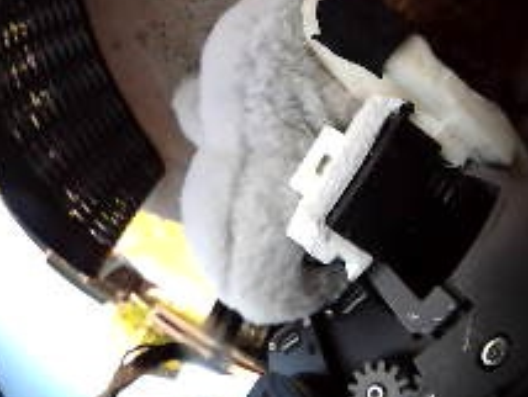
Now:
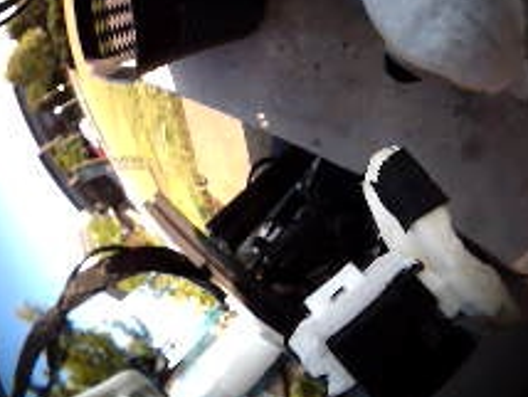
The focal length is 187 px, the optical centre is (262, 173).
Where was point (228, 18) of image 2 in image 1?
[127, 199]
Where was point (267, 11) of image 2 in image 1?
[161, 156]
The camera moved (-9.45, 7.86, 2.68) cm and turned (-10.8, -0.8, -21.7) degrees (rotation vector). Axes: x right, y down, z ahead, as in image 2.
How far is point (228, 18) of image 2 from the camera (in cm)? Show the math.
Same point in image 1: (127, 199)
Lens distortion: too large to triangulate
Depth: about 12.9 cm
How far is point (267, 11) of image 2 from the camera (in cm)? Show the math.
Same point in image 1: (161, 156)
Lens distortion: too large to triangulate
Depth: about 15.8 cm
